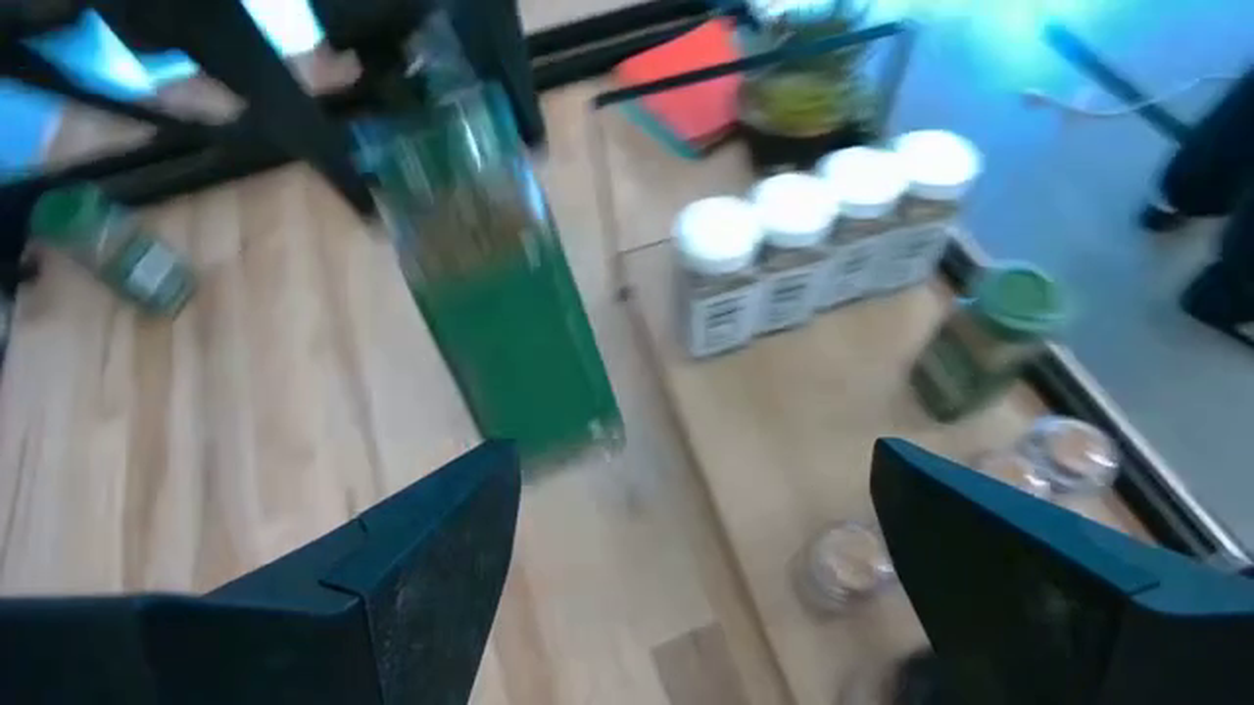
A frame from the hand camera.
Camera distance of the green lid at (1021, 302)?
30.9 cm
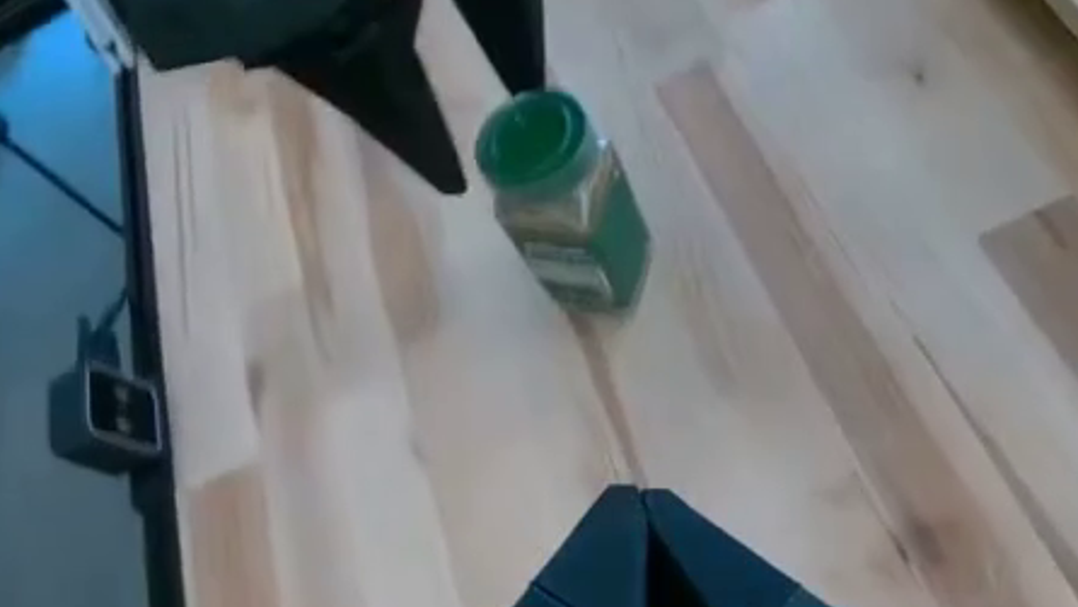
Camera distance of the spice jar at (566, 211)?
29.0 cm
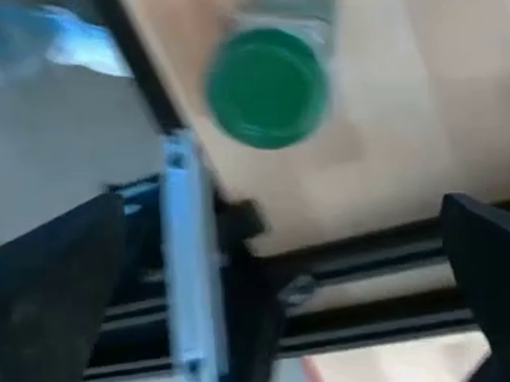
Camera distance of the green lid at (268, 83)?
16.2 cm
